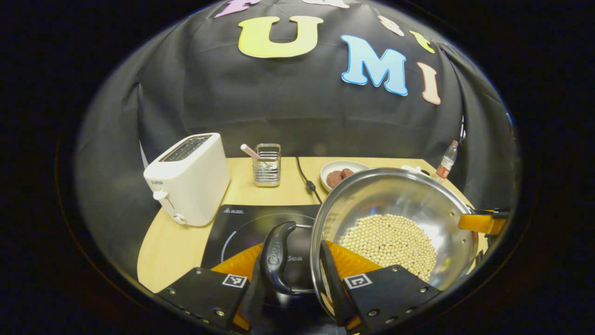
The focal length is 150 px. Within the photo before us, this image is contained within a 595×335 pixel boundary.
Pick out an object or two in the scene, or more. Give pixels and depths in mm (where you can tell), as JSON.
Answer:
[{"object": "steel pot", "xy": [395, 204], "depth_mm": 227}, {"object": "black induction cooktop", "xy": [241, 221], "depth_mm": 257}, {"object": "power cord", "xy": [308, 183]}, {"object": "white toaster", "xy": [188, 179], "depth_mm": 220}, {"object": "wire utensil holder", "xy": [267, 164]}]

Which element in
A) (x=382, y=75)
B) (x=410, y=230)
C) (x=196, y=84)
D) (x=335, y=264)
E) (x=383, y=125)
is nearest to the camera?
(x=335, y=264)

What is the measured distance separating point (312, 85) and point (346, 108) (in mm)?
176

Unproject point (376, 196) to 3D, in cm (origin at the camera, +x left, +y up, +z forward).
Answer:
(-13.6, -5.1, 22.6)

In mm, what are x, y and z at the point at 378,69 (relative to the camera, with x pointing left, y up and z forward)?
(-354, 496, 429)

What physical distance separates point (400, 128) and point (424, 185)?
0.57 m

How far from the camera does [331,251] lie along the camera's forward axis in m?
0.11

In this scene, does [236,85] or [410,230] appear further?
[236,85]

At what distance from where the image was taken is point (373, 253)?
16.0 cm

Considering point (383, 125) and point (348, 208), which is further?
point (383, 125)

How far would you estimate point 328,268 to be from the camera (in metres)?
0.08

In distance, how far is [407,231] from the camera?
19.0cm

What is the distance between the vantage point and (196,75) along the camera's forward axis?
360 mm

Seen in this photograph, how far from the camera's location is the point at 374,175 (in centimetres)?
20.9

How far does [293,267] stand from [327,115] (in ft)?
1.89

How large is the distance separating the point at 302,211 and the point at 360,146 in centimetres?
51.0

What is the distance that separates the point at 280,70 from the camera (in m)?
0.43

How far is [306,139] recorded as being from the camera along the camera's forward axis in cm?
60.7
